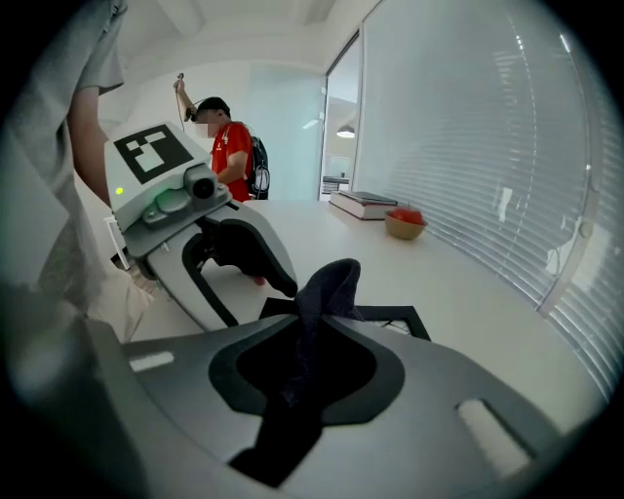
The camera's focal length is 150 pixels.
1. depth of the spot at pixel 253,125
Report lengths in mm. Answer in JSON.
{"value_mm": 1277}
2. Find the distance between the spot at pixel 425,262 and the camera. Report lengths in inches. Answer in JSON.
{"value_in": 9.4}
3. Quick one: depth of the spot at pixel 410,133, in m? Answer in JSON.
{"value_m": 0.452}
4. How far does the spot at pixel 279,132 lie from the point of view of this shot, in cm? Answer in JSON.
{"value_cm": 138.4}
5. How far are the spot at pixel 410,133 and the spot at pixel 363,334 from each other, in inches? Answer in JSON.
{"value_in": 29.2}
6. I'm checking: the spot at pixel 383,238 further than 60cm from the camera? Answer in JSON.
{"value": false}
